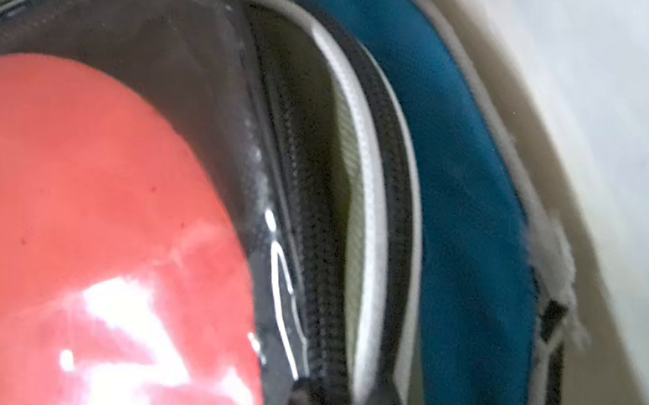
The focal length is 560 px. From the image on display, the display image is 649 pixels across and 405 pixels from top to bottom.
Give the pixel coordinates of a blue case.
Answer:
[466,208]

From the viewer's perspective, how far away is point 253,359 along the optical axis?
0.411 feet

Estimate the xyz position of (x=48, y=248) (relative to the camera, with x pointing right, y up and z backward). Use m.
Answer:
(-0.066, -0.009, -0.142)

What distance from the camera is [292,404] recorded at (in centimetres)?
9.4

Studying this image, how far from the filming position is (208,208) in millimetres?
131

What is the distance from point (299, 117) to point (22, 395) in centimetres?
9.4

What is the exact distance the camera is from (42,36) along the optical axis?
0.14 meters

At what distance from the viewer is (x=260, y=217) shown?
0.12 meters

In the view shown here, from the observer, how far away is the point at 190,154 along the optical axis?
0.13 metres

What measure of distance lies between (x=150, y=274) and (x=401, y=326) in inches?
2.58

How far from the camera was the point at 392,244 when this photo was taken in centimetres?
9.9

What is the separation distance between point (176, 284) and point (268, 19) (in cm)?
6.1

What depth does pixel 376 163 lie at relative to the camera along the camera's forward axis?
10.1 cm

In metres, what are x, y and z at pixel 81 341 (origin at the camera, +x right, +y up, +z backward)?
(-0.057, -0.029, -0.141)

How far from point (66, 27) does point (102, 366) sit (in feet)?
0.25
